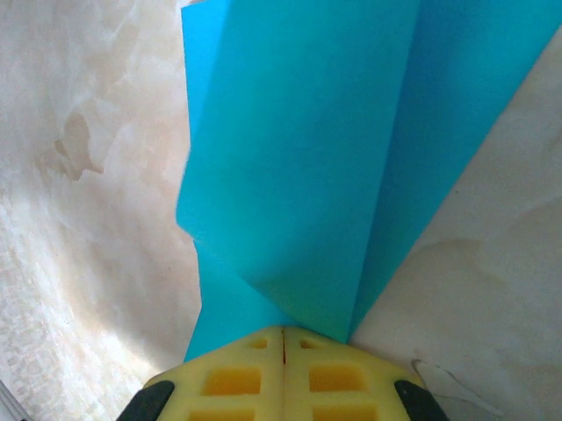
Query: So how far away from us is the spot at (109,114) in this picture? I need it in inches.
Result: Looks like 5in.
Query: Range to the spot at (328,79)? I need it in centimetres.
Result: Maybe 6cm.
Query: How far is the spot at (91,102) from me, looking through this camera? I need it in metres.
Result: Close to 0.13m.
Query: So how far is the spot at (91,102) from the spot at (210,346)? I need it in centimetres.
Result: It comes to 10cm.
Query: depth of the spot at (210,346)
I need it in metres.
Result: It's roughly 0.11m from the lens.
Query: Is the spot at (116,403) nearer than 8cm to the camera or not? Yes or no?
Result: no
